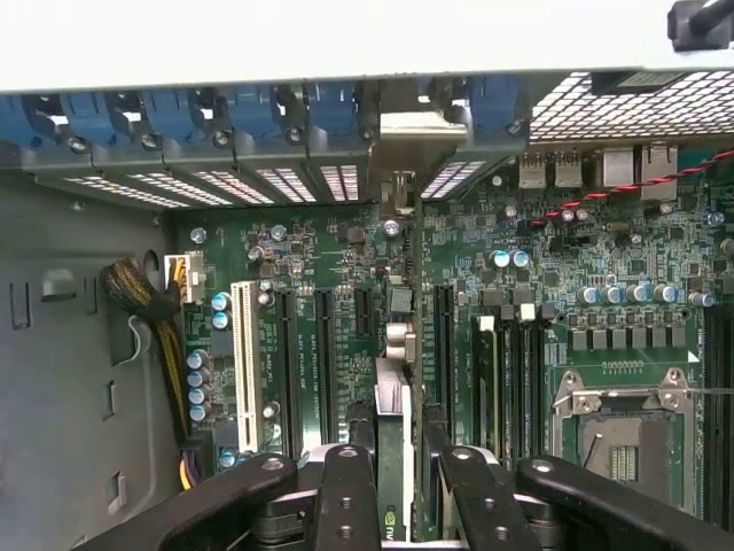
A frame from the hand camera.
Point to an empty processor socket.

x=615, y=432

